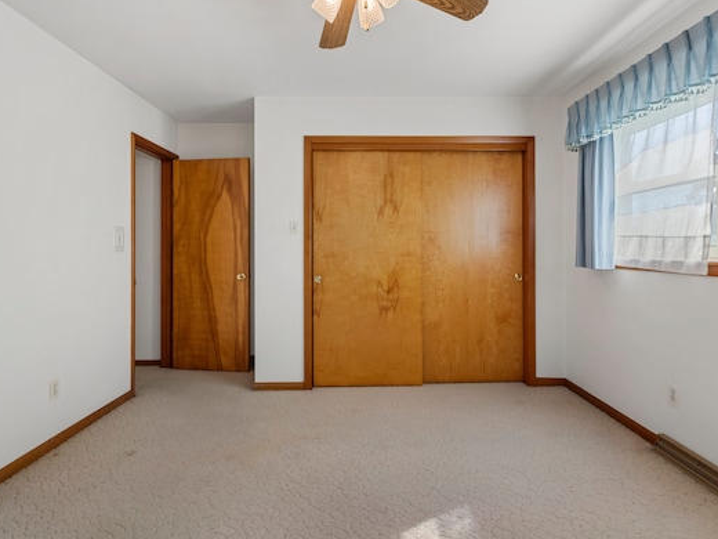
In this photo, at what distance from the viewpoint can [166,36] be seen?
8.15ft

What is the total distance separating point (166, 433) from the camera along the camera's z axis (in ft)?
8.90

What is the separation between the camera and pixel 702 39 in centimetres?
198

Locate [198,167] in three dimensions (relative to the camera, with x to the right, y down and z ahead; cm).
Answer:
(-155, -98, 407)

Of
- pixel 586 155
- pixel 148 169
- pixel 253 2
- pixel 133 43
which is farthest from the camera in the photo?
pixel 148 169

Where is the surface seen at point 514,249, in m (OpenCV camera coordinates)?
(1.37, -0.18, 3.64)

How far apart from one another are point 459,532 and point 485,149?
9.48 feet

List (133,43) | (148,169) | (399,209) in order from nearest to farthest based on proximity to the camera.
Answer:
(133,43) < (399,209) < (148,169)

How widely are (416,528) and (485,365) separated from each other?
2.12 meters

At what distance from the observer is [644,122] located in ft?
8.21

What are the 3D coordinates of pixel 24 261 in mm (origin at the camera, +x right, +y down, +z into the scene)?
(-1825, -41, 2317)

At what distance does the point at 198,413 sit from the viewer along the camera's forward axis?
3028mm

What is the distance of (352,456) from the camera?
2370 mm

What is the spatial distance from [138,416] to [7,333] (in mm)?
1083

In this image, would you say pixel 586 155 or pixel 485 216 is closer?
pixel 586 155

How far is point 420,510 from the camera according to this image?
187 centimetres

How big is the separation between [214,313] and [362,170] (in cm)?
197

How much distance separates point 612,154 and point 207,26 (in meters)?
2.65

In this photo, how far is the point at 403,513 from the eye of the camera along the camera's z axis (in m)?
1.85

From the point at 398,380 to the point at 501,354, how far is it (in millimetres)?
948

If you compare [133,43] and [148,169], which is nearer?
[133,43]

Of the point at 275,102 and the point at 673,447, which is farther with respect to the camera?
the point at 275,102

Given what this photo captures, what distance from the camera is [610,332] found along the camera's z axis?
9.49ft
